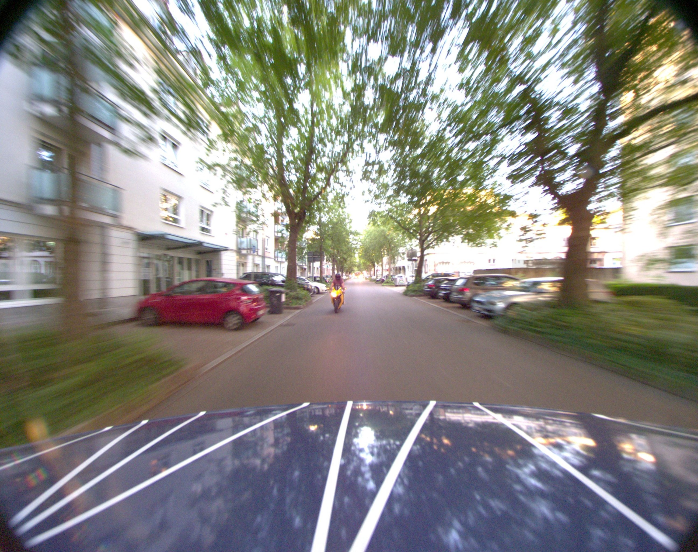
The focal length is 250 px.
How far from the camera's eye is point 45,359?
270cm

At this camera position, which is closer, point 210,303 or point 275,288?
point 210,303

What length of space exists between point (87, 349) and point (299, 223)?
1090 centimetres

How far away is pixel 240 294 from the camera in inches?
280

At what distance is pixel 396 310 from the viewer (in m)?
11.5

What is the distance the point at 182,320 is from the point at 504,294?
10653 mm

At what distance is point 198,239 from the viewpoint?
1440 centimetres

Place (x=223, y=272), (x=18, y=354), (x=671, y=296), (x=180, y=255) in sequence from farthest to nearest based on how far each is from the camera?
(x=223, y=272) > (x=180, y=255) > (x=671, y=296) > (x=18, y=354)

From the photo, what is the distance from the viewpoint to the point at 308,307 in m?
13.1

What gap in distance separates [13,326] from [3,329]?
0.23 m

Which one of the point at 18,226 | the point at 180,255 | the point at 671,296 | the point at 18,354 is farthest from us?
the point at 180,255

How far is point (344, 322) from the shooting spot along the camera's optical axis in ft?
28.8

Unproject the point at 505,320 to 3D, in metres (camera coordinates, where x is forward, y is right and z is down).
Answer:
(6.82, 4.30, 1.15)

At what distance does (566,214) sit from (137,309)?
11243 millimetres

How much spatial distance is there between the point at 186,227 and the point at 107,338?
1189 centimetres

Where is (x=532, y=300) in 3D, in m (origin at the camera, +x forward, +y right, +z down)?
(7.99, 5.93, 0.71)

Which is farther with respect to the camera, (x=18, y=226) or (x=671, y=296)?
(x=671, y=296)

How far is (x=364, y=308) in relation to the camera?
12132 millimetres

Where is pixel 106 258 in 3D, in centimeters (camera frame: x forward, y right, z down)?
(894, -889, -74)

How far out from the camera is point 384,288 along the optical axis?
2825 centimetres

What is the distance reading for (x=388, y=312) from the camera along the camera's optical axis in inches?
427

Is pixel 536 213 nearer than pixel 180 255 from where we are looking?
Yes

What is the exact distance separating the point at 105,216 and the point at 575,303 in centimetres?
1375
